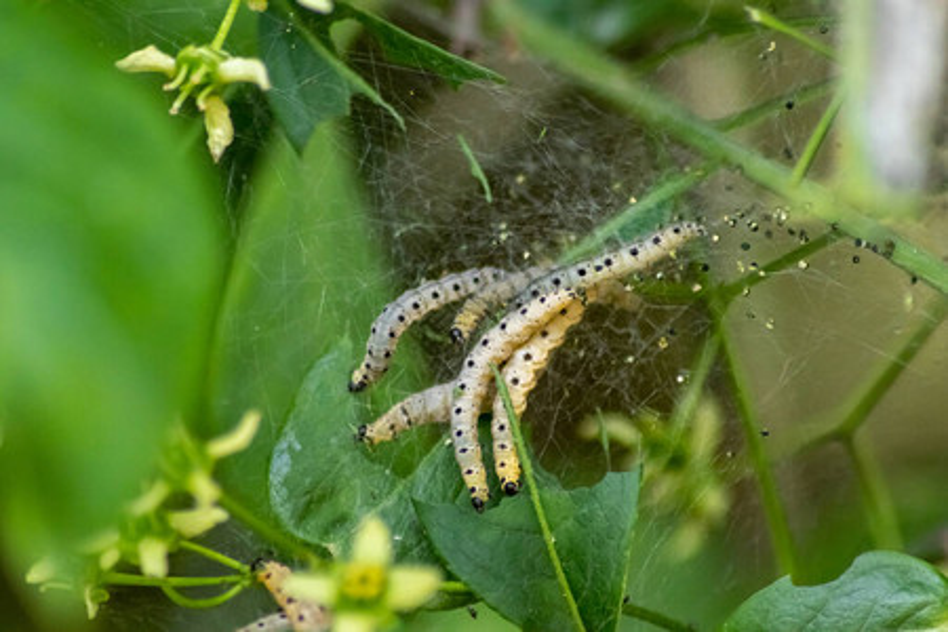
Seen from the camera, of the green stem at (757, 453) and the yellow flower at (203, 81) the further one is the green stem.
